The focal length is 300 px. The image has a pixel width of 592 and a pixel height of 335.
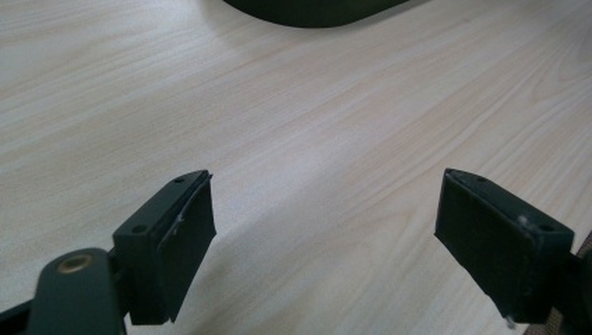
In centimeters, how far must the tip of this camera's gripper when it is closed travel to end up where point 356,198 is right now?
4.3

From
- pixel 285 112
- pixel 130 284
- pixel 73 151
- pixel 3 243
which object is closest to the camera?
pixel 130 284

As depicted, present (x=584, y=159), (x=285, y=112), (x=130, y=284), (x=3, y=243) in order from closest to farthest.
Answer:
(x=130, y=284) < (x=3, y=243) < (x=285, y=112) < (x=584, y=159)

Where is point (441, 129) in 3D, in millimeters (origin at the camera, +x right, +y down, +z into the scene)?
(88, -23, 182)

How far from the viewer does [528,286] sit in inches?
2.53

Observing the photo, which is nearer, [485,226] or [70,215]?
[485,226]

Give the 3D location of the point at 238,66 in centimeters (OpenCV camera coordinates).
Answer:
(-3.4, -5.9, 17.5)

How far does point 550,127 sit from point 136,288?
25.1 cm

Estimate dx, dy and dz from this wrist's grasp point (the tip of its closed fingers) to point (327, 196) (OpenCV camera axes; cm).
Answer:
(0.6, 0.6, 3.5)

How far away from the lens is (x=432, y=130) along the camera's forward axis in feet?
0.591

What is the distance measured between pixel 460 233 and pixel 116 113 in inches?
6.09

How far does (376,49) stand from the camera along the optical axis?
8.00 inches

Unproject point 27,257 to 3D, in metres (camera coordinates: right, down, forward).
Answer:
(-0.102, 0.034, 0.114)

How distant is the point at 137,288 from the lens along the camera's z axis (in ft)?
0.216

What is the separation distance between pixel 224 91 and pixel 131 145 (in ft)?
0.178

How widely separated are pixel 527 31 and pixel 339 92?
0.626 ft

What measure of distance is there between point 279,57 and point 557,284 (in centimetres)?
16.4

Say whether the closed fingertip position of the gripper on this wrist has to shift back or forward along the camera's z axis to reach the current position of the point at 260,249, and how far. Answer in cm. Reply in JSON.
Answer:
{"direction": "forward", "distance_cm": 1.8}

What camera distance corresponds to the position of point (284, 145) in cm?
15.7

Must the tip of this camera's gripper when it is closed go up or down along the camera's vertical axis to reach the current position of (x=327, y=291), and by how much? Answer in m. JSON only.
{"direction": "down", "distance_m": 0.045}

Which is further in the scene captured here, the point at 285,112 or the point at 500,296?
the point at 285,112

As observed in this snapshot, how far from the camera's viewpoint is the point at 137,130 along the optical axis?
146 millimetres

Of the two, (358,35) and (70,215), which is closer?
(70,215)

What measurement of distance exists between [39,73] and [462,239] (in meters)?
0.198

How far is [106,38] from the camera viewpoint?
16.6cm

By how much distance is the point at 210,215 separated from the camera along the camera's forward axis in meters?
0.097

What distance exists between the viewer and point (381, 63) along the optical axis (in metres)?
0.198
